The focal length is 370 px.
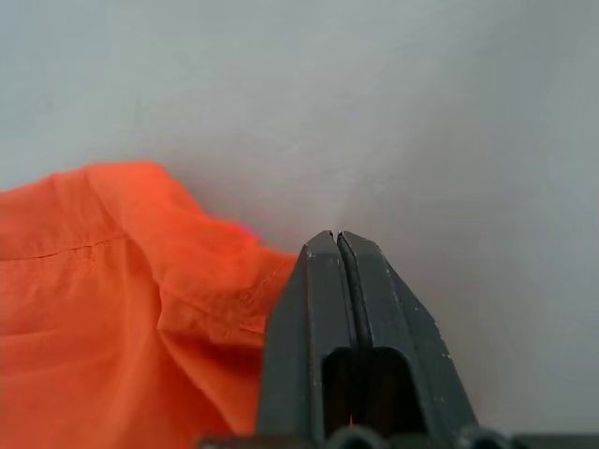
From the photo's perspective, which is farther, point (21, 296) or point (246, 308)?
point (21, 296)

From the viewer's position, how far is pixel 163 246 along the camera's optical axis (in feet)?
0.316

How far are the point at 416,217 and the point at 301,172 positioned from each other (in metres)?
0.044

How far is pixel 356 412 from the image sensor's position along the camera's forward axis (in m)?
0.064

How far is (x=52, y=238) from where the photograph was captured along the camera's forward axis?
145 mm

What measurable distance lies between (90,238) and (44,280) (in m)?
0.027

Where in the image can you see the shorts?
(113, 309)

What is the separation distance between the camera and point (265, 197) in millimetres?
137

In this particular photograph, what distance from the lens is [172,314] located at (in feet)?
0.292

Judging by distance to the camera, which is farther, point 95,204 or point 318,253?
point 95,204

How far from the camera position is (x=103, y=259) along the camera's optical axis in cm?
13.7

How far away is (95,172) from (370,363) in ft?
0.396

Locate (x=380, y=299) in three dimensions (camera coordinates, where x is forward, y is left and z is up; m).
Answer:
(0.067, -0.015, -0.013)

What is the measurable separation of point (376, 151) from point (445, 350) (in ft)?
0.259

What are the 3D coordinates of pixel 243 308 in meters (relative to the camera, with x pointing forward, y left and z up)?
(0.086, 0.013, -0.019)

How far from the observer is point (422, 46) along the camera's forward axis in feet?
0.415

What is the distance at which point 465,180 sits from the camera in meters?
0.111

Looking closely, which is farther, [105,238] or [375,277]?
[105,238]
